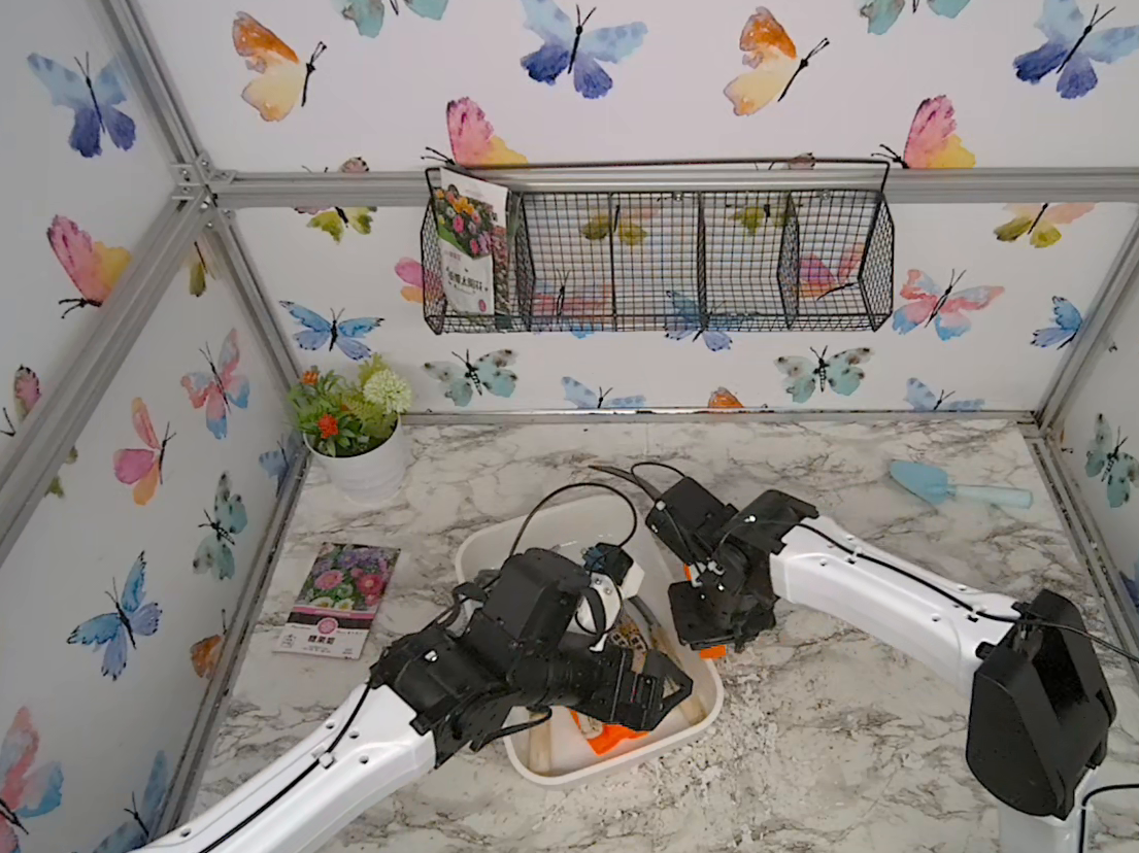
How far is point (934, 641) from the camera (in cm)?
52.7
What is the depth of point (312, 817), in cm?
45.4
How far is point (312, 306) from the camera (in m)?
1.114
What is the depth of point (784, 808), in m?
0.853
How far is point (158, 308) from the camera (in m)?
0.834
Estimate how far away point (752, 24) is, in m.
0.839
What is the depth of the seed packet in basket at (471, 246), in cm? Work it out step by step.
Actual size ≈ 15.9 cm
Edge pixels: (471, 177), (471, 315)
Apparent size = 315 - 177 = 138 px
Focal length ≈ 780 px
Distance = focal length * actual size / apparent size = 780 * 15.9 / 138 = 89.9 cm
